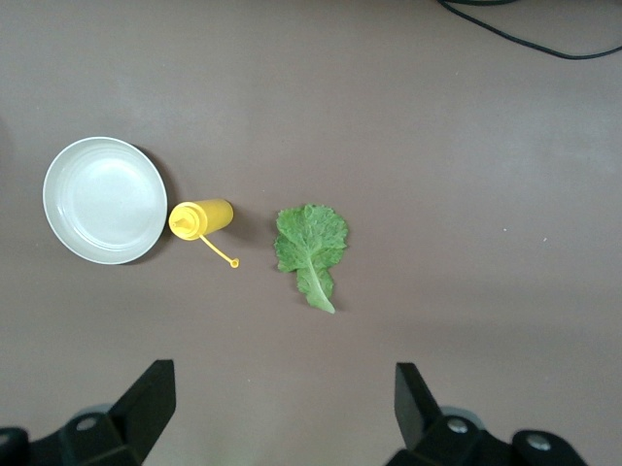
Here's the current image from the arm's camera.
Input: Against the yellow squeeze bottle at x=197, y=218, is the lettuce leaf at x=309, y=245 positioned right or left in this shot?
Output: right
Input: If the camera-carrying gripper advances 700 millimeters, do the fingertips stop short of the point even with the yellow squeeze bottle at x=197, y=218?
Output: no
